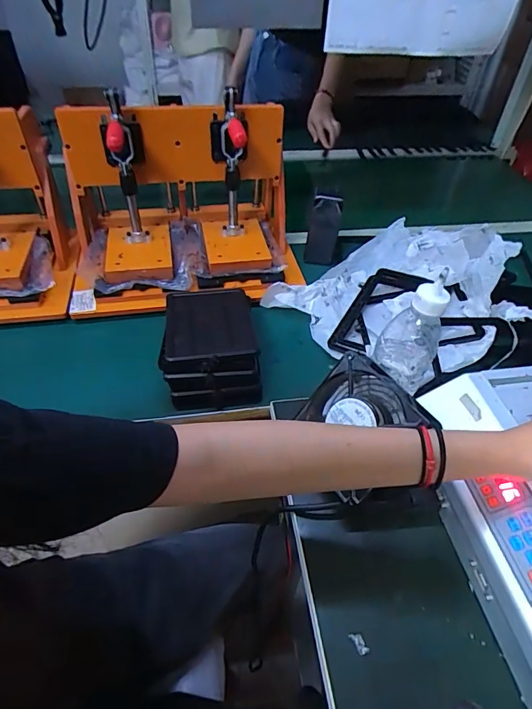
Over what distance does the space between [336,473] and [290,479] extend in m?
0.037

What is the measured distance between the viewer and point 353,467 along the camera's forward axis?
0.335m

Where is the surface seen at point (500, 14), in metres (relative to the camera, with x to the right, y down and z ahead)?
(0.364, -0.529, 0.660)

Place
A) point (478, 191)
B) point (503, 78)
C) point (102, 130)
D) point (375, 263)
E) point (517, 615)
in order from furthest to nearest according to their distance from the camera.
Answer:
point (503, 78), point (478, 191), point (375, 263), point (102, 130), point (517, 615)

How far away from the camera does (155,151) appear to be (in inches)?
26.27

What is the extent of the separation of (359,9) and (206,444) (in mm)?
674

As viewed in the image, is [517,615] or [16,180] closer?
[517,615]

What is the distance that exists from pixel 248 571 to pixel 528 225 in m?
0.925

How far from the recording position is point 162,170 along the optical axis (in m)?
0.686

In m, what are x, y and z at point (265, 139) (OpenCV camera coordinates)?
(-0.001, -0.345, 0.681)

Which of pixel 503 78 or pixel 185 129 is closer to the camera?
pixel 185 129

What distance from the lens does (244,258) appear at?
2.294 ft

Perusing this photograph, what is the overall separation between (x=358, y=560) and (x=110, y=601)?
0.287m

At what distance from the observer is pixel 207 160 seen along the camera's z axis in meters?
0.678

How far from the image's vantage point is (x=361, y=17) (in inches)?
24.91

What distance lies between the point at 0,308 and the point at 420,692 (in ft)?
2.256

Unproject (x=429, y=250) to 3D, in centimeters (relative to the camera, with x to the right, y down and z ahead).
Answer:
(25.6, -16.3, 66.6)

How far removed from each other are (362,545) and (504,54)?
2.773m

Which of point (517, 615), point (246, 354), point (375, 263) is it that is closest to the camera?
point (517, 615)

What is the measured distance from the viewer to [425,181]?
1.343m

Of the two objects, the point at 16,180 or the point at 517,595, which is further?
the point at 16,180

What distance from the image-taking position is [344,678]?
0.351 m

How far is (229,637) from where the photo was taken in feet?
3.339
